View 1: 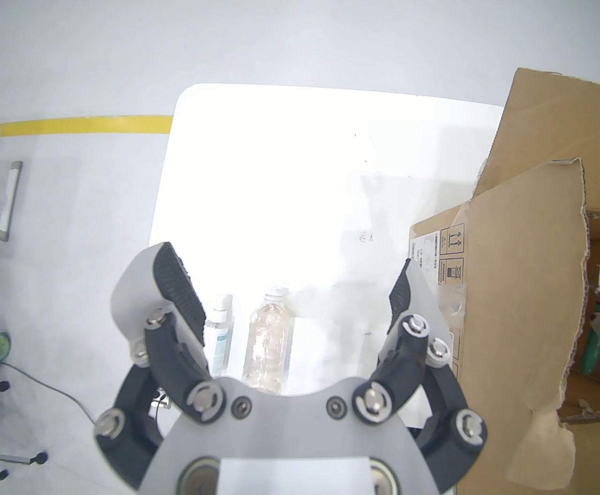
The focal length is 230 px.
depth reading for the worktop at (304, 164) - 42.1cm
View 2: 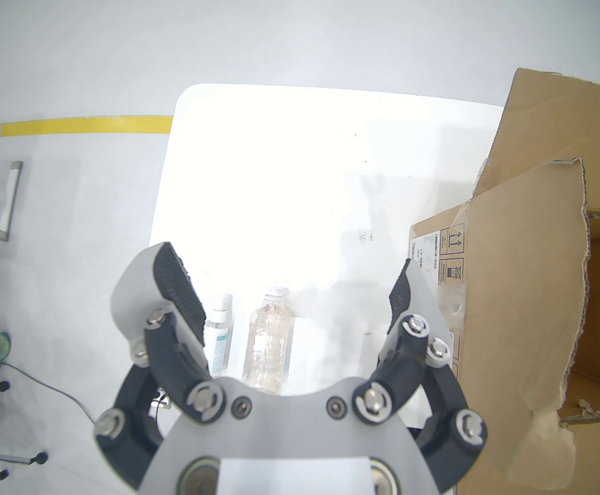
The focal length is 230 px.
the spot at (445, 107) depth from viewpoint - 40.2cm
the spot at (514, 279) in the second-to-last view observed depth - 16.3cm
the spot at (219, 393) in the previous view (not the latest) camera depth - 6.1cm
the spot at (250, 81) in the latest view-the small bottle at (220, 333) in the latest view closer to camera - The small bottle at (220, 333) in the latest view
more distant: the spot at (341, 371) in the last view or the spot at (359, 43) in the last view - The spot at (359, 43) in the last view
